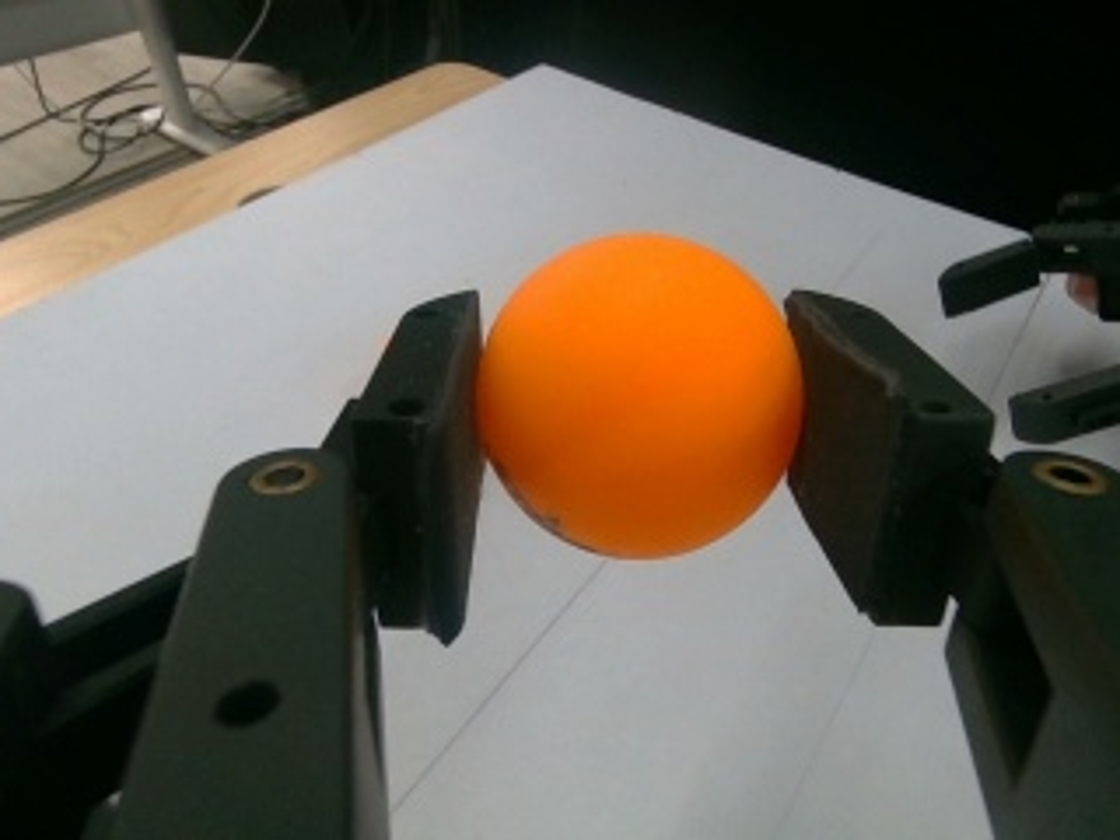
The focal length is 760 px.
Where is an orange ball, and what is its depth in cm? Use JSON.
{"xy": [638, 376], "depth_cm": 9.6}
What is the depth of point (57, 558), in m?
0.26
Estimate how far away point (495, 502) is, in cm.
29.2
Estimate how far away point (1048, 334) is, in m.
0.39
